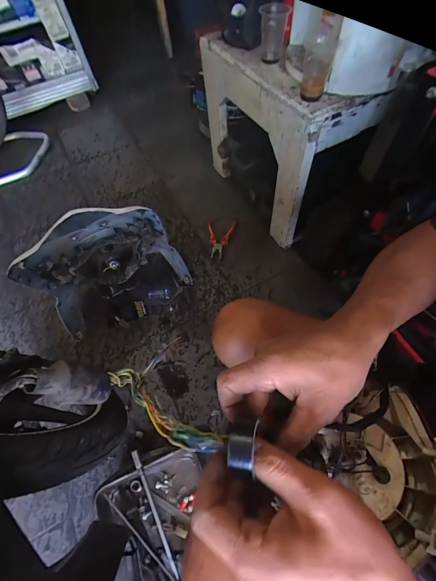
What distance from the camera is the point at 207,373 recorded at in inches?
29.69

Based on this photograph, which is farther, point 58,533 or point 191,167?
point 191,167

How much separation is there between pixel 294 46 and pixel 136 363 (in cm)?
89.6

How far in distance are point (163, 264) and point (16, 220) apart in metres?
0.628

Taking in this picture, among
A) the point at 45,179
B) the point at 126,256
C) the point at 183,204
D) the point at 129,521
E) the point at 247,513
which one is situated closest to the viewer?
the point at 247,513

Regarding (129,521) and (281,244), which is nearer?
(129,521)

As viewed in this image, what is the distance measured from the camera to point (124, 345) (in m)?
0.816

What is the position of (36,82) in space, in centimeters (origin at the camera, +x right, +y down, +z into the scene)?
(-83.4, -95.6, 129.8)

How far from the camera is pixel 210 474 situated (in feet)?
0.642

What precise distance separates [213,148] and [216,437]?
1.033 m

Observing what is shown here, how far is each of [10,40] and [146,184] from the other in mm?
829

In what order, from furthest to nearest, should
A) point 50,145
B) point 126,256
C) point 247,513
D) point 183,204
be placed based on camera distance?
point 50,145, point 183,204, point 126,256, point 247,513

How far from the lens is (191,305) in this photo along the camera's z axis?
85.6 centimetres

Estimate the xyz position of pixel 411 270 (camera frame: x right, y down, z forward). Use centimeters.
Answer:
(20.1, -2.1, 29.3)

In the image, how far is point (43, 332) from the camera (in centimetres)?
83.8

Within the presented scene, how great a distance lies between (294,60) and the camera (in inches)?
25.65

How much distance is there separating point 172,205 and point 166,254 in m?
0.235

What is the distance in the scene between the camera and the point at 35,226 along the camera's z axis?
1037 millimetres

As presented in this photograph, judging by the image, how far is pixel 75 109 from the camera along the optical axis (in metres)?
1.383

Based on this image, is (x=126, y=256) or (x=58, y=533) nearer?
(x=58, y=533)

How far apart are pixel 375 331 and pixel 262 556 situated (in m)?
0.177

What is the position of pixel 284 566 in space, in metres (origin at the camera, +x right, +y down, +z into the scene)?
(0.035, 0.145, 0.149)

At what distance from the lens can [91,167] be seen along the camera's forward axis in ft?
3.904
